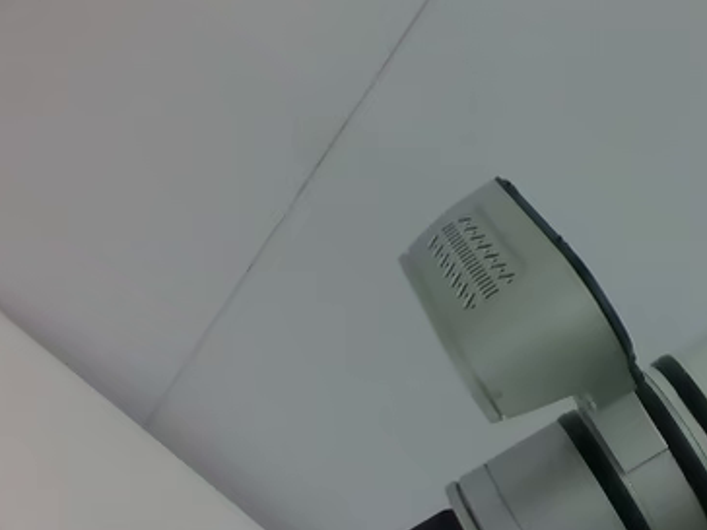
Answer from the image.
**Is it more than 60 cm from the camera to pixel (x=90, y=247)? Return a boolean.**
true

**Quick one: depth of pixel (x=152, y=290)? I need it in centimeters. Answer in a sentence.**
In camera coordinates, pixel (x=152, y=290) has a depth of 103.7 cm.

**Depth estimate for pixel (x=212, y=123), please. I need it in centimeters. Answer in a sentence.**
Looking through the camera, pixel (x=212, y=123) is about 104.3 cm away.

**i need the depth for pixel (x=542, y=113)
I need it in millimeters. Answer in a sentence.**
Pixel (x=542, y=113) lies at roughly 942 mm from the camera.

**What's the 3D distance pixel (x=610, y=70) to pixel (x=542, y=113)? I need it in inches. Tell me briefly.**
Straight-line distance, pixel (x=610, y=70) to pixel (x=542, y=113): 2.4 in.

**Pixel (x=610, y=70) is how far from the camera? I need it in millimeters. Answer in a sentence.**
The range from the camera to pixel (x=610, y=70) is 928 mm.

